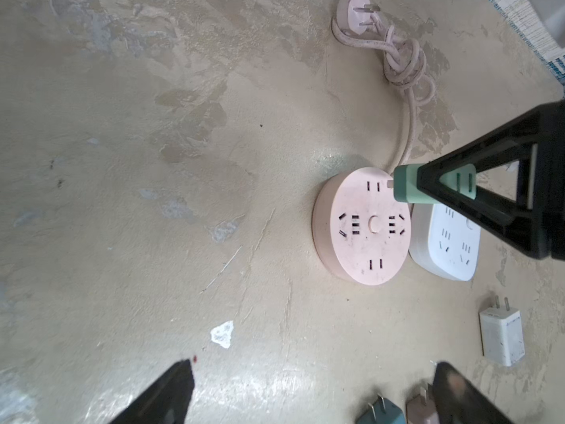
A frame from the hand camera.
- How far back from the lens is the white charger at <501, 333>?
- 344 mm.
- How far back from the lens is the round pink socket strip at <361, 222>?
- 236 mm.
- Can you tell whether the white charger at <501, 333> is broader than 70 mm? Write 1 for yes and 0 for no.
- 0
